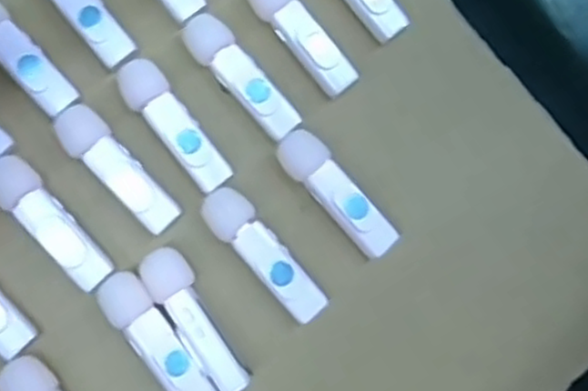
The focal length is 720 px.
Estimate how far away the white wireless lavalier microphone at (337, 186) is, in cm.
31.1
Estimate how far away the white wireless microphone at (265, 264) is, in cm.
30.3
